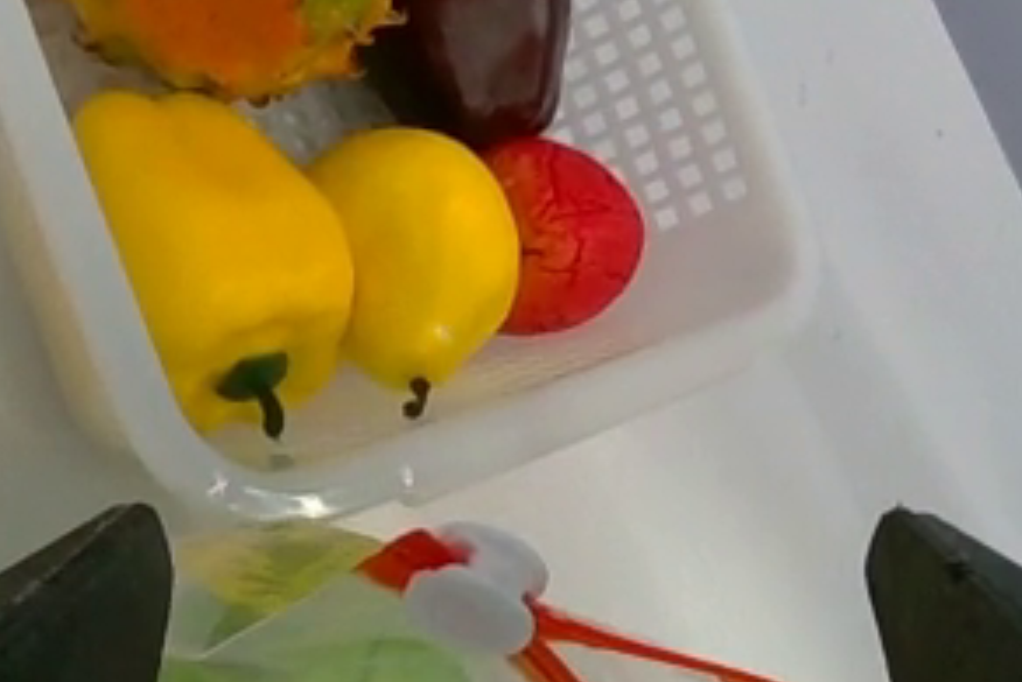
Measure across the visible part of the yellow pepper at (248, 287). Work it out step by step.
Real span ≈ 8.9 cm
Edges: (176, 96), (292, 403)
Span in pixels = √((292 - 176)² + (403 - 96)²) = 328 px
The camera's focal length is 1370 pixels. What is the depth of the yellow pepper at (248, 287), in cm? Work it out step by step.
Depth = focal length · real span / span in pixels = 1370 · 8.9 / 328 = 37.2 cm
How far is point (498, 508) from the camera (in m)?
0.475
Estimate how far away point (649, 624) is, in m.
0.507
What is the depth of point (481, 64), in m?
0.434
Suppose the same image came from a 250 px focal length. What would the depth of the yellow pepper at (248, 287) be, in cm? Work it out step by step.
Depth = focal length · real span / span in pixels = 250 · 8.9 / 328 = 6.8 cm
